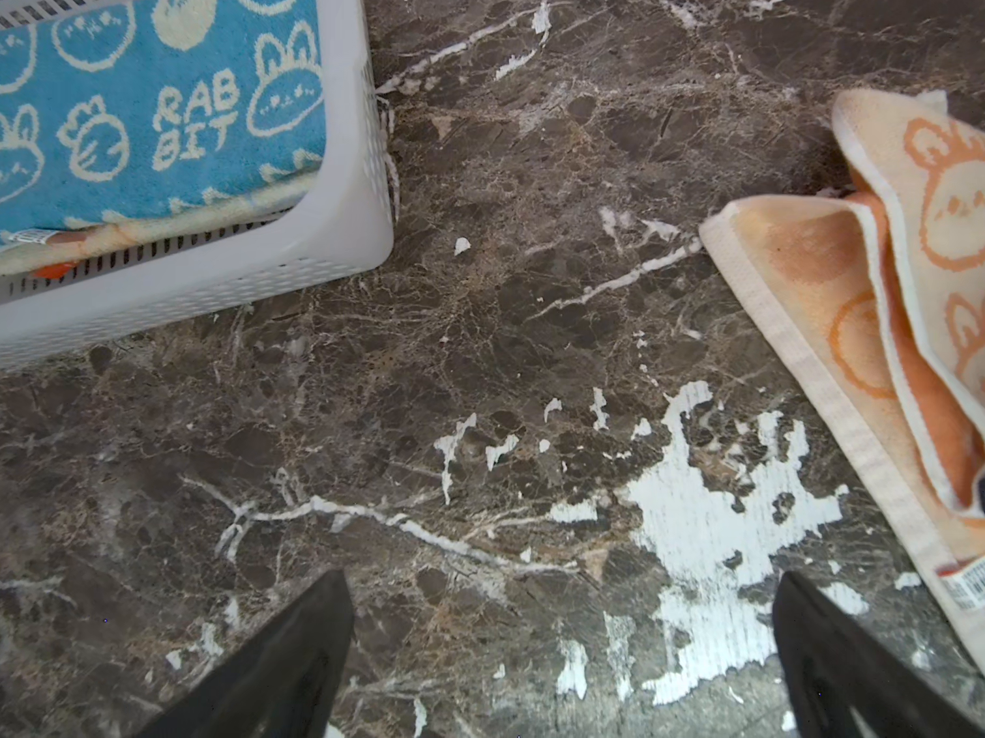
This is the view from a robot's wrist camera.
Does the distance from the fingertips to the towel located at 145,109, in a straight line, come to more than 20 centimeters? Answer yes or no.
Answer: yes
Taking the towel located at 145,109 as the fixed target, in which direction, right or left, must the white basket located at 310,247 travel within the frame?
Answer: left
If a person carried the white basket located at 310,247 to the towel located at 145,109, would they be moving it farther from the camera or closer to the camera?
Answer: farther
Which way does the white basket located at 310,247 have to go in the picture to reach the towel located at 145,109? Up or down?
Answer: up
